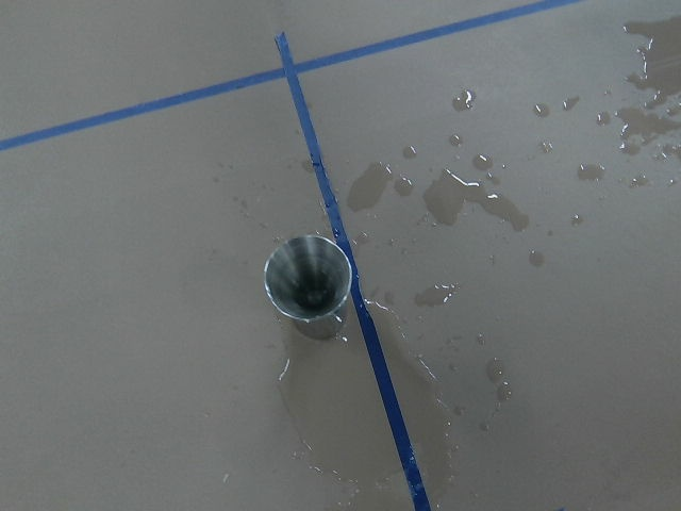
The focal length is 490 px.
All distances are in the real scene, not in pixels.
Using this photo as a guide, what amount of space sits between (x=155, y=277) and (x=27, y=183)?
144mm

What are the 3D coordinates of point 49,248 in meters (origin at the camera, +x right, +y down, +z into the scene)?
(-0.237, -0.008, 0.401)

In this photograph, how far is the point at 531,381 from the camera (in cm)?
36.3

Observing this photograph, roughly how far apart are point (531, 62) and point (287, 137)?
0.741ft

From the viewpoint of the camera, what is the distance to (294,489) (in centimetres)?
34.7

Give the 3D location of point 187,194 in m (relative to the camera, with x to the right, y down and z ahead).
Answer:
(-0.127, -0.053, 0.411)

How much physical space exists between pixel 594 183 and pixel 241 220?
0.291m

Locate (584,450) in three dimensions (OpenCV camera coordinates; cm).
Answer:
(17.2, 13.6, 34.9)

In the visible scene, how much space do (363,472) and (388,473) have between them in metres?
0.018

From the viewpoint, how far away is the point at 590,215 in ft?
1.305

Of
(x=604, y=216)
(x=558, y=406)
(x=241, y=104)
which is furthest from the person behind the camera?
(x=241, y=104)

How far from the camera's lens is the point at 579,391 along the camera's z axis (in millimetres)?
361

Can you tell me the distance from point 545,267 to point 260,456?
257 millimetres

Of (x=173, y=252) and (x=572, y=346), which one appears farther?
(x=173, y=252)

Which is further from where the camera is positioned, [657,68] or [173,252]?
[657,68]

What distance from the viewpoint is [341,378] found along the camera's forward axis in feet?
1.204

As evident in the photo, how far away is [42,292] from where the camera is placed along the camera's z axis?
1.282 ft

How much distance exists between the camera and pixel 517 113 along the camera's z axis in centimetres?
42.4

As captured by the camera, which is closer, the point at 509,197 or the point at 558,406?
the point at 558,406

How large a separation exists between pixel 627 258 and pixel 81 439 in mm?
435

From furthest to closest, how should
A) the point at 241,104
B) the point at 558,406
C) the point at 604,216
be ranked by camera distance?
the point at 241,104 → the point at 604,216 → the point at 558,406

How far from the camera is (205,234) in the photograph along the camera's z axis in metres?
0.401

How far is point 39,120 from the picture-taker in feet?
1.421
